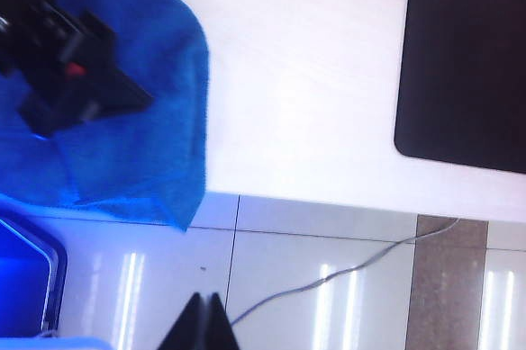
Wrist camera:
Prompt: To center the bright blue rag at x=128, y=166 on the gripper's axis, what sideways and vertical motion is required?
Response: left by 7.3 cm, down by 8.2 cm

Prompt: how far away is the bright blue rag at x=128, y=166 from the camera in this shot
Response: about 28.2 cm

